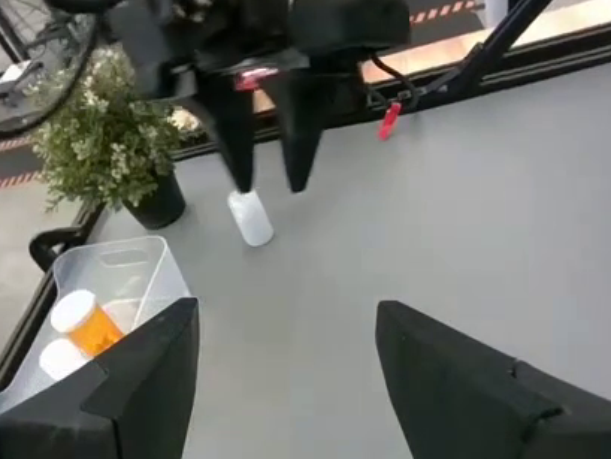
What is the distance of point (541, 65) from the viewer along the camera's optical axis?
598 millimetres

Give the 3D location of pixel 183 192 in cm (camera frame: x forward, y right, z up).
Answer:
(64.1, -16.7, 5.0)

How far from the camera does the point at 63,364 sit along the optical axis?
396mm

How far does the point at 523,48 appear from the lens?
0.618m

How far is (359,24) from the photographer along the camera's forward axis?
0.223m

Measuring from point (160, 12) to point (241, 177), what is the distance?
0.419 feet

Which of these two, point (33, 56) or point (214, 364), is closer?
point (214, 364)

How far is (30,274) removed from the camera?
2015 millimetres

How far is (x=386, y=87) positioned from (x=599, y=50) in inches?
9.25

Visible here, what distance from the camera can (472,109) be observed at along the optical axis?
0.589m

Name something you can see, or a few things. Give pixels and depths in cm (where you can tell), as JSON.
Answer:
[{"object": "clear bin", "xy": [144, 266]}, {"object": "small white bottle", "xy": [250, 219], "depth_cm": 50.3}]

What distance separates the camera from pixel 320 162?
601 millimetres

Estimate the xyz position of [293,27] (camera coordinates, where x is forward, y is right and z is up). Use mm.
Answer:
(231, -6, 96)

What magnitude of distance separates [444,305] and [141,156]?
1.065 ft

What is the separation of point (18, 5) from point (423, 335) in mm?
4599

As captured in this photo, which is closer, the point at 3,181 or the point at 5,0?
the point at 3,181

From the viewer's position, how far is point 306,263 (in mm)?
488

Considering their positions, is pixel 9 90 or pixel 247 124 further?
pixel 9 90
